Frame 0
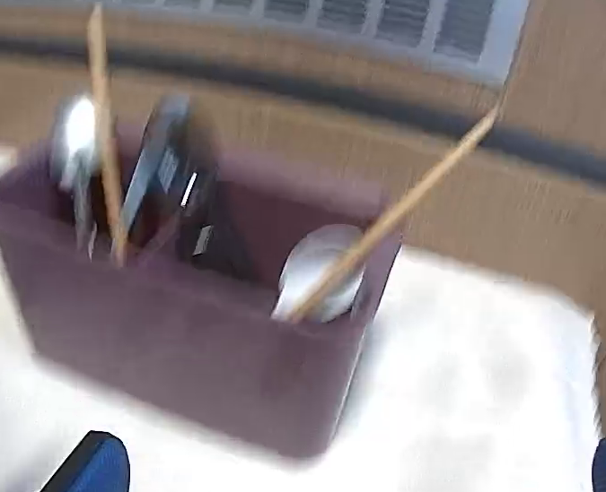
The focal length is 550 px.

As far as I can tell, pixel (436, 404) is 11 in from the camera.
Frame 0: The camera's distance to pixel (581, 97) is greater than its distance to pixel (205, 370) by 3 in.
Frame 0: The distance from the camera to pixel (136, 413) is 10 in.
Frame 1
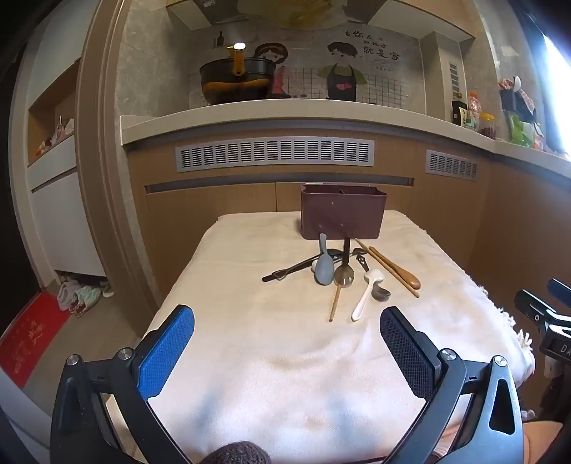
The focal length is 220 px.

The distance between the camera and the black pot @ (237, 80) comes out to 24 in.
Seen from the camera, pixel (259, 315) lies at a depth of 11 in.
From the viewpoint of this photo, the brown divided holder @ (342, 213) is 17 in away.
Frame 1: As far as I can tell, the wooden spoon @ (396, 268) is 14 in from the camera.
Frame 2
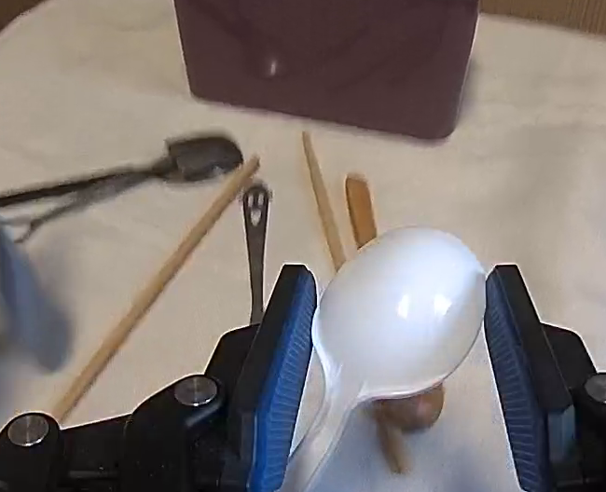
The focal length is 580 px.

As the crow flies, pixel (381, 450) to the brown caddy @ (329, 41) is 8 in.
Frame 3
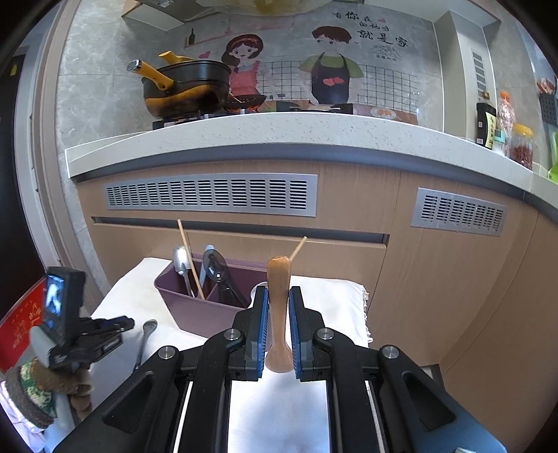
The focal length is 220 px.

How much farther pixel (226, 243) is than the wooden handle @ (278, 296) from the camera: 14 in.
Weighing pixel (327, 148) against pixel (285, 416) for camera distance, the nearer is pixel (285, 416).
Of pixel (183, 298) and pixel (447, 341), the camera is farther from pixel (447, 341).
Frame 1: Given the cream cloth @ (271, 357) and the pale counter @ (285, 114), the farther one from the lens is the pale counter.
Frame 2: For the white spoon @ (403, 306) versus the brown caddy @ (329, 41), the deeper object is the brown caddy.
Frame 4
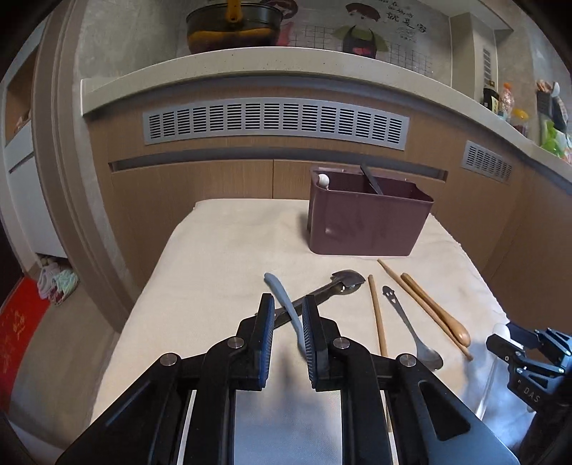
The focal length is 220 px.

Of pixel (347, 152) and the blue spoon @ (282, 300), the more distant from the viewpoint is pixel (347, 152).
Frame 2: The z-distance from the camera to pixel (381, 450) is 8 in.
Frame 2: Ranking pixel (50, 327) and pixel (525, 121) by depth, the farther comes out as pixel (525, 121).
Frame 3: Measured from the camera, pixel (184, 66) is 17 in away.
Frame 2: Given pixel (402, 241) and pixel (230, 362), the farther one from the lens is pixel (402, 241).
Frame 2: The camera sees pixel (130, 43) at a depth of 17 in.
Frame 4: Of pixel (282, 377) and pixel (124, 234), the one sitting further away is pixel (124, 234).
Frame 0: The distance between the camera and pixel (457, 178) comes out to 14 in.
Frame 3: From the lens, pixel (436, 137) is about 10 in away.
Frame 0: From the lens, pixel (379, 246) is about 9 in away.
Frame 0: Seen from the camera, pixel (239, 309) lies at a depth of 8 in.
